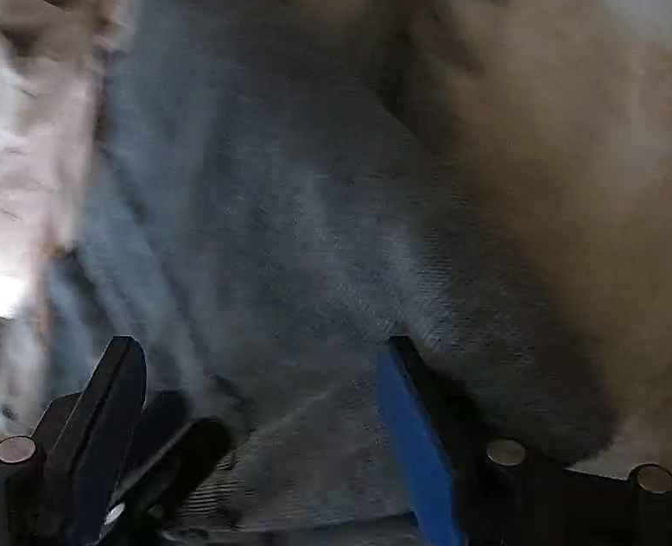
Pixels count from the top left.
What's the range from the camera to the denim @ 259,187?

About 14.7 cm

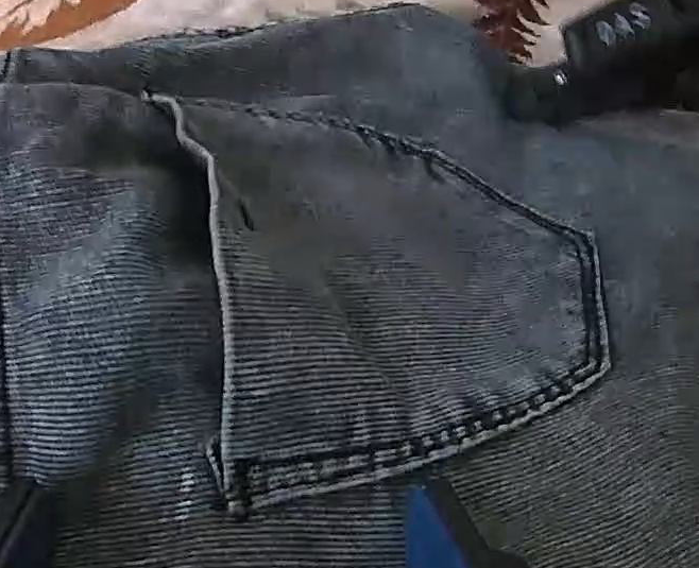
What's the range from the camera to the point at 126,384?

About 11.5 cm

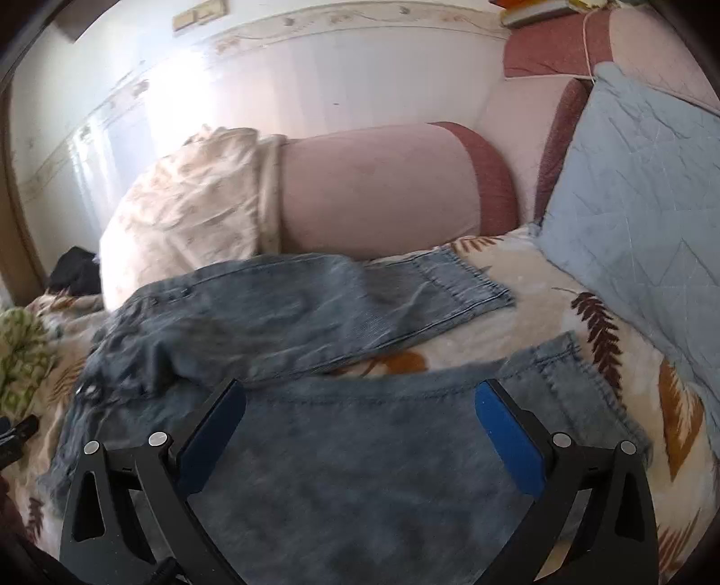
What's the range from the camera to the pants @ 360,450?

About 18.6 cm

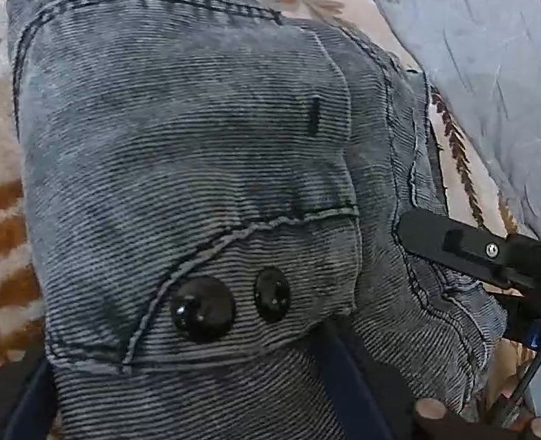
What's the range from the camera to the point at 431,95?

About 48.0 cm

